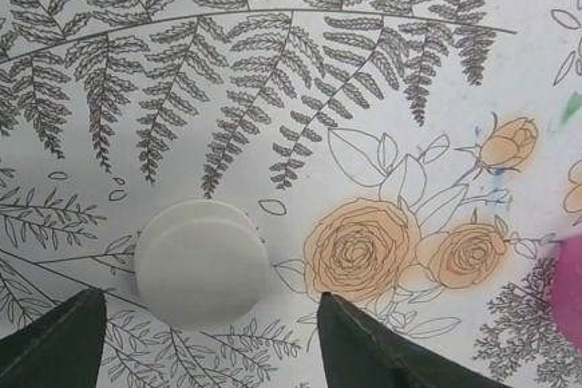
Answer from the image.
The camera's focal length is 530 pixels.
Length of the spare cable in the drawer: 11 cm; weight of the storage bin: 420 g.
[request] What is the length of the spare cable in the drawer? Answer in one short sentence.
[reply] The spare cable in the drawer is 11 cm long.
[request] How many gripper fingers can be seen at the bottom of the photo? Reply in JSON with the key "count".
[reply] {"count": 2}
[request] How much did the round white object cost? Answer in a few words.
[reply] Can't tell from the photo.
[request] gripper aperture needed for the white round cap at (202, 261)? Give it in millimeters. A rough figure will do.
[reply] 37 millimeters.
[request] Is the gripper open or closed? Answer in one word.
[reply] Open
